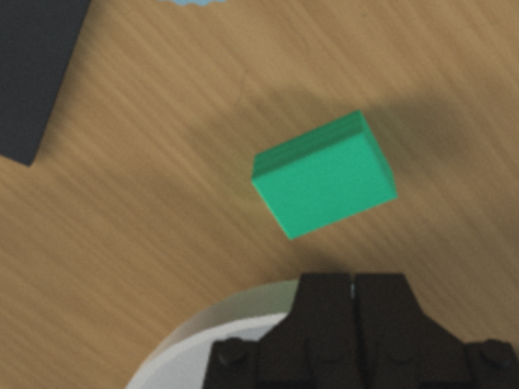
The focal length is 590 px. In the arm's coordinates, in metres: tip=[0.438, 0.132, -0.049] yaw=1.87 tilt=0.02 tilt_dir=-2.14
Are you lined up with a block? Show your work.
Block: pixel (324, 175)
Spot straight below the gripper: (339, 188)
Offset right in the picture ≈ -0.004 m
Offset up in the picture ≈ 0.003 m
Picture right, in the arm's axes = (cos(yaw), sin(yaw)) = (cos(1.87), sin(1.87)) = (-0.295, 0.956)
Picture up, in the arm's axes = (-sin(yaw), cos(yaw)) = (-0.956, -0.295)
Move = offset right × picture right + offset up × picture up = -0.004 × (-0.295, 0.956) + 0.003 × (-0.956, -0.295) = (-0.002, -0.005) m
New position = tip + move = (0.438, 0.132) + (-0.002, -0.005) = (0.436, 0.127) m
Length of the move = √((-0.002)² + (-0.005)²) = 0.005 m
Lined up (within 0.02 m)? 0.005 < 0.02, so yes
